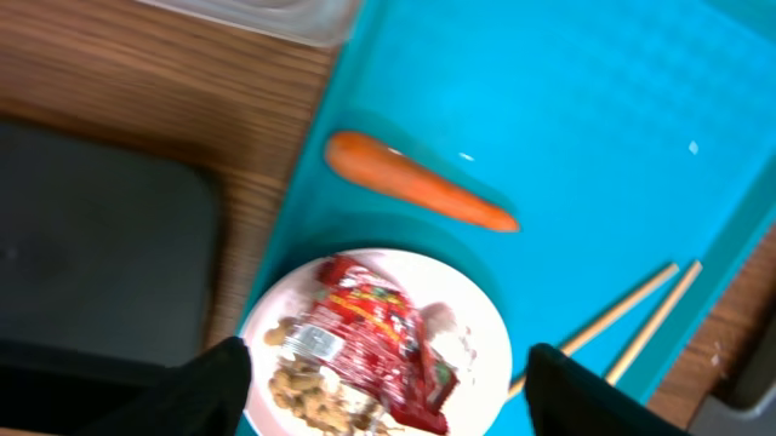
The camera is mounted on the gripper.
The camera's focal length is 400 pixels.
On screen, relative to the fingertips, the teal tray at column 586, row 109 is higher.
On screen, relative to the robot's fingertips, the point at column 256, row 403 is lower.
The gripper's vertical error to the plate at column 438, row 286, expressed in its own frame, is 8.1 cm down.
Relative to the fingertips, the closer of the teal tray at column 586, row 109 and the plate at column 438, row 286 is the plate.
